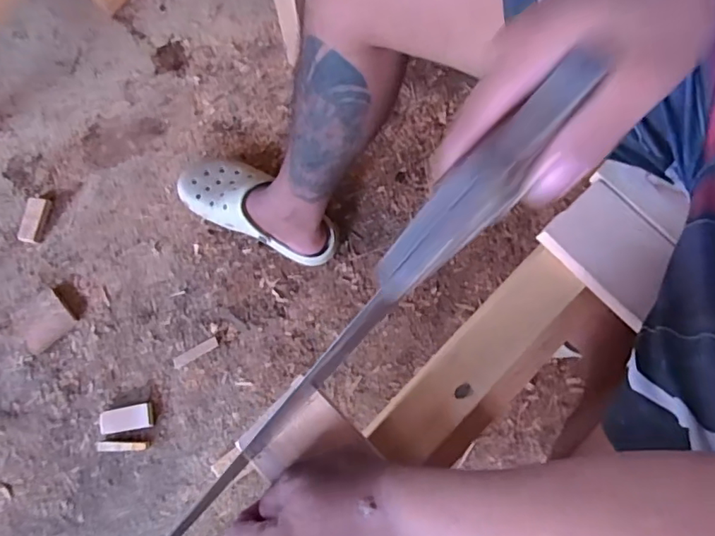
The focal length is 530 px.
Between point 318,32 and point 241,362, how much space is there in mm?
534

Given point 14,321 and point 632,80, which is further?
point 14,321

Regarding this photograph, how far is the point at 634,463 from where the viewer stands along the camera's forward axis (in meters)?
0.266

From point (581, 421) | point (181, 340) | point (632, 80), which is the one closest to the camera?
point (632, 80)

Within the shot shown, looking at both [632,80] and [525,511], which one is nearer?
[632,80]

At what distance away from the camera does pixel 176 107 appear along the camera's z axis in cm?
96.2

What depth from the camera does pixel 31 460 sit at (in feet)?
2.744

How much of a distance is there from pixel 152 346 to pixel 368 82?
0.563 m

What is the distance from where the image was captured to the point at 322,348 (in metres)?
0.869

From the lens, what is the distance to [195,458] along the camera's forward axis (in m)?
0.833

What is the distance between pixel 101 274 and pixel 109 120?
283 mm

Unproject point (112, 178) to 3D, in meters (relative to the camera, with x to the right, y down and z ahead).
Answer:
(-0.425, -0.155, 0.927)

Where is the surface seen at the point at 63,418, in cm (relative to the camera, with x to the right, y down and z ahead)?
(-46.7, 23.9, 84.8)

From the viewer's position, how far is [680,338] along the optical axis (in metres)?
0.366

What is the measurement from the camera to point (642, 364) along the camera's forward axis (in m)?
0.392

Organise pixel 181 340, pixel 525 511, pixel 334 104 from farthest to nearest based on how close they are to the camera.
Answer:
pixel 181 340 → pixel 334 104 → pixel 525 511

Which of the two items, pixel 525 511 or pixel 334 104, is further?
pixel 334 104

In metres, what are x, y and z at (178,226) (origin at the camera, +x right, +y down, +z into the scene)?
(-0.306, -0.070, 0.912)

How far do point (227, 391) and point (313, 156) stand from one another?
0.413 m

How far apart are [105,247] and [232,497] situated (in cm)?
46.9

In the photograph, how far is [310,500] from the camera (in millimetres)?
355

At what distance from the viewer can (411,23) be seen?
1.513 feet

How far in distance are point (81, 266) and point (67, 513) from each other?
39.0 cm
